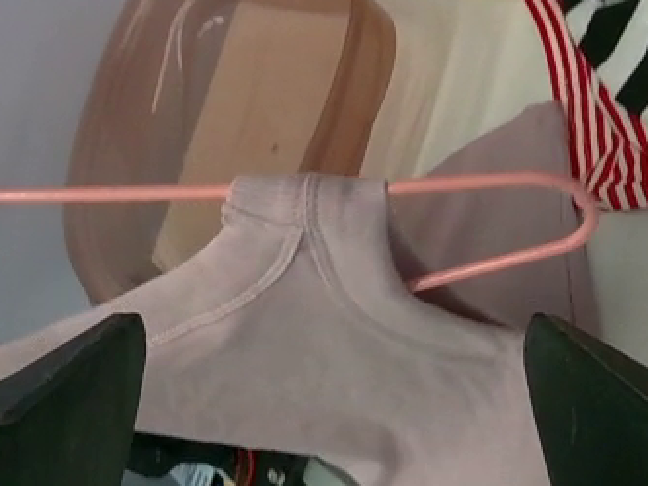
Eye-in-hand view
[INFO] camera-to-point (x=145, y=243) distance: 87 cm.
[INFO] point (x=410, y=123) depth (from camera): 60 cm.
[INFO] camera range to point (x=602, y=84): 43 cm.
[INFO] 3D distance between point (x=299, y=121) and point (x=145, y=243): 26 cm.
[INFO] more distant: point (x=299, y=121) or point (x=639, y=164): Point (x=299, y=121).
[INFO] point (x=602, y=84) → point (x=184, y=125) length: 54 cm.
